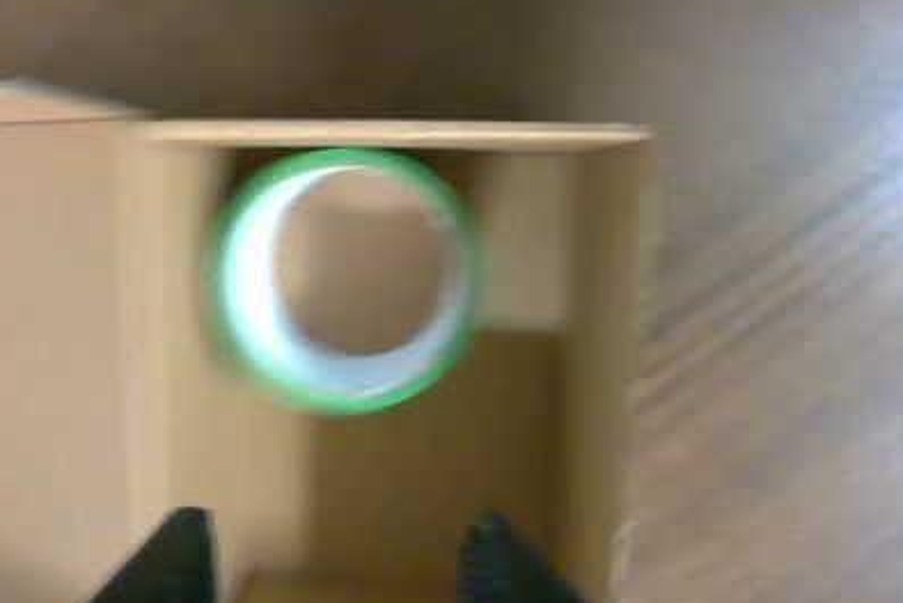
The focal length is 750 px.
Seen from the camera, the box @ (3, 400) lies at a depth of 24.8 cm.
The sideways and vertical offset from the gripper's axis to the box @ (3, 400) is 11.5 cm left and 7.3 cm down.
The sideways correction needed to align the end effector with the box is 11.5 cm left.
